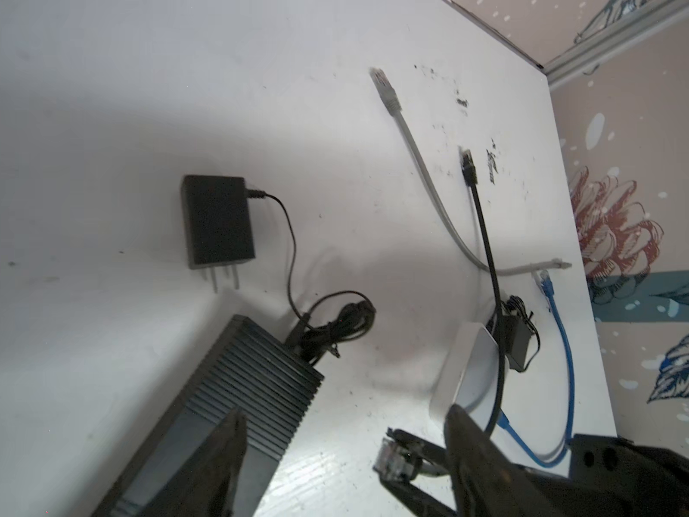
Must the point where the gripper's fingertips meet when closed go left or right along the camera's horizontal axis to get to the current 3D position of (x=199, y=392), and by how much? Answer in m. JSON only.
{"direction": "left", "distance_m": 0.074}

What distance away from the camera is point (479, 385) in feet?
0.94

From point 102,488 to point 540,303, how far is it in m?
0.51

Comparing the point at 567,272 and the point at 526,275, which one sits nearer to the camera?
the point at 526,275

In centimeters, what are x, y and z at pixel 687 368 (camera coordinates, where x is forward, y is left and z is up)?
(51.0, -59.7, -17.9)

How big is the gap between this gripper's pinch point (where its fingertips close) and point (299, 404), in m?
0.10

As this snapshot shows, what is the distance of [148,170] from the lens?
17.3 centimetres

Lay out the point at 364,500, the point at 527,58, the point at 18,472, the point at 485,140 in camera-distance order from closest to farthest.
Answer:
the point at 18,472 → the point at 364,500 → the point at 485,140 → the point at 527,58

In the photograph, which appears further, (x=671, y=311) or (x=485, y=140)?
(x=671, y=311)

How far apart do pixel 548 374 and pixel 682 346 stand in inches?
12.33

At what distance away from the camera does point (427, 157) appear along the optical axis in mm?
330

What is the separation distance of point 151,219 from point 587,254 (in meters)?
0.77

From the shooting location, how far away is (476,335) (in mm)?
298

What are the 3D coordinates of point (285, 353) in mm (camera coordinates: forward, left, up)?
(178, 36, -54)

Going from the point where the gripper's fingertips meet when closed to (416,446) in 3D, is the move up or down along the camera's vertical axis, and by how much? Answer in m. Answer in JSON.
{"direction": "down", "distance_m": 0.027}

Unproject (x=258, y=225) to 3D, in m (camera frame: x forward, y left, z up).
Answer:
(0.207, 0.062, 0.022)

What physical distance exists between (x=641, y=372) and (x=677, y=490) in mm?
654

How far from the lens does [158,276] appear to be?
16.9cm

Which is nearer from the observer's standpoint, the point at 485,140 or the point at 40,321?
the point at 40,321

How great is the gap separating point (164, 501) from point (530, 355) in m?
0.45

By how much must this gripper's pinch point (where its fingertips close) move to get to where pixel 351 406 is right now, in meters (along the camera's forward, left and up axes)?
(0.135, -0.007, -0.060)

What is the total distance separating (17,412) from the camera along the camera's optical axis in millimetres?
132

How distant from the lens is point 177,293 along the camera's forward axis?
0.17 metres

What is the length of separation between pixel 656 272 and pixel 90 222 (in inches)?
31.54

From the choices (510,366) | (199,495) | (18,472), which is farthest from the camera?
(510,366)

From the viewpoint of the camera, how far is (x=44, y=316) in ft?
0.46

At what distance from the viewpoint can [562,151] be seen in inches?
25.11
